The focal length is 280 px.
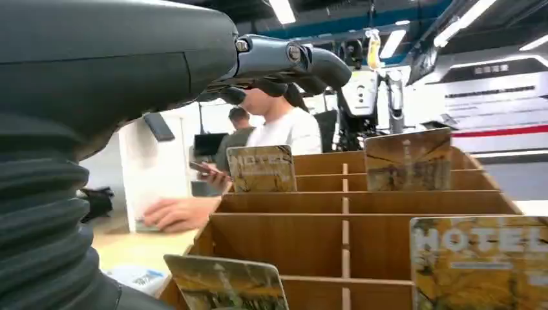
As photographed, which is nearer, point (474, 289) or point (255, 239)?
point (474, 289)

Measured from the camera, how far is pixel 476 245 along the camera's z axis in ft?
0.36

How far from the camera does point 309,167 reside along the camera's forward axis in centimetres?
23.7

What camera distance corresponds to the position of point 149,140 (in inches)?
22.08

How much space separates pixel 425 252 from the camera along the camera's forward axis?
0.12 m

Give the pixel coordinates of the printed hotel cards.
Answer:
[408, 160]

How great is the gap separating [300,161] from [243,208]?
0.216 feet

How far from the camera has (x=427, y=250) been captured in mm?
116

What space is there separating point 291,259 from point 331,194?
0.05 m

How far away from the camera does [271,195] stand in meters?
0.20

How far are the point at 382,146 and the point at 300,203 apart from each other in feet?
0.22

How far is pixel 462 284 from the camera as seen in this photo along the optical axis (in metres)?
0.12

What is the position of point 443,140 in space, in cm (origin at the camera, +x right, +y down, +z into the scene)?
(9.9, -1.0, 16.6)

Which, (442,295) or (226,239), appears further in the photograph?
(226,239)

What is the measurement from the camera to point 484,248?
0.11m

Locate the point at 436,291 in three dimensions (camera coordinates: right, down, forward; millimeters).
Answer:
(68, 58, 118)

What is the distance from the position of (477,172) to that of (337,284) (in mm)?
128
